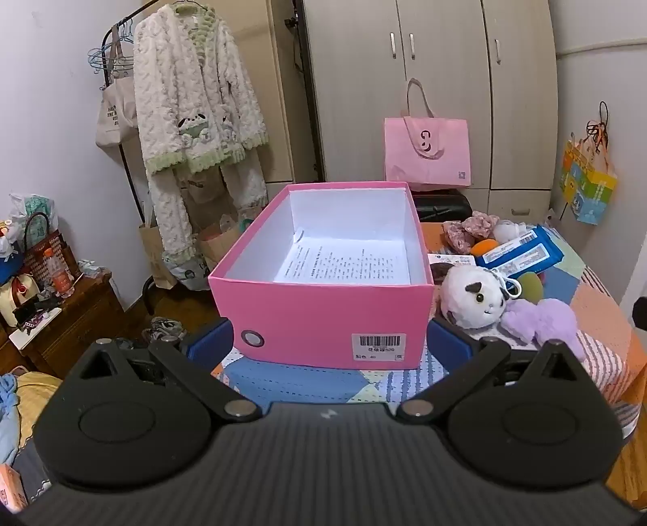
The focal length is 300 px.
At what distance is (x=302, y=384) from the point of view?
28.4cm

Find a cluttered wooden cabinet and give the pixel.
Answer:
(61, 314)

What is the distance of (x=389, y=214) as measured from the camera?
49.4cm

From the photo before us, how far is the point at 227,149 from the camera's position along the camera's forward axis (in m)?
1.01

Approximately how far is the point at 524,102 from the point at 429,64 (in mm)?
434

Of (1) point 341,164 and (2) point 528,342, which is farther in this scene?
(1) point 341,164

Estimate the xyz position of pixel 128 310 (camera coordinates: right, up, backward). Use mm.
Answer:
(-1036, -316, -1306)

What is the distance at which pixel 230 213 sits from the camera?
139.8cm

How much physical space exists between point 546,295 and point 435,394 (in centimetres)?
40.0

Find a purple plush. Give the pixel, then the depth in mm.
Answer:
(542, 320), 270 mm

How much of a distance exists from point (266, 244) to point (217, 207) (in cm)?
112.9

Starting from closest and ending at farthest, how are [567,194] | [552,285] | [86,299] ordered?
[552,285], [86,299], [567,194]

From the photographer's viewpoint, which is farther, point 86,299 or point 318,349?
point 86,299

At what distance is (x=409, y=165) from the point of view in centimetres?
101.4

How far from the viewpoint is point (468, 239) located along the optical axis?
45.7 centimetres

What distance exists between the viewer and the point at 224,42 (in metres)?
0.92

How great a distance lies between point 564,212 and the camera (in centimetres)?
101.3

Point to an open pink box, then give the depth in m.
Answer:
(324, 314), 0.259 m

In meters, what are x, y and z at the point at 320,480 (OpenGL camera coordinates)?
(-0.001, -0.039, -0.040)

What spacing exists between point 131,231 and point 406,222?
141.3 centimetres
